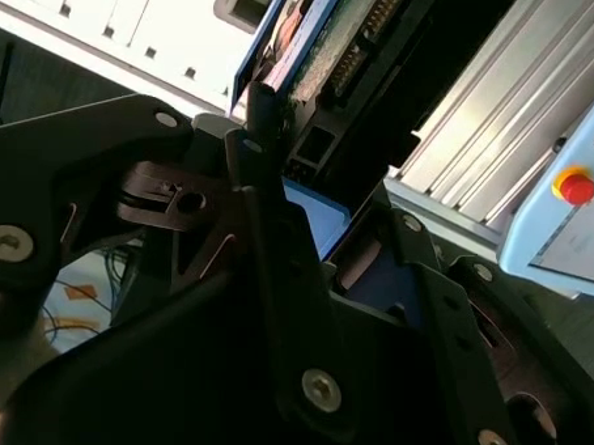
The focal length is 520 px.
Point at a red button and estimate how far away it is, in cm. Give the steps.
Position in the image: (577, 187)
Edge pixels: (567, 178), (589, 200)
Span in pixels = sqrt((589 - 567)^2 + (200 - 178)^2) = 31 px
Actual span ≈ 2.9 cm
Depth = focal length * actual span / span in pixels = 520 * 2.9 / 31 = 48.6 cm
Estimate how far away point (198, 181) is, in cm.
11.2
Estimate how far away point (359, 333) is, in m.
0.089
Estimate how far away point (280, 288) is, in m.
0.081
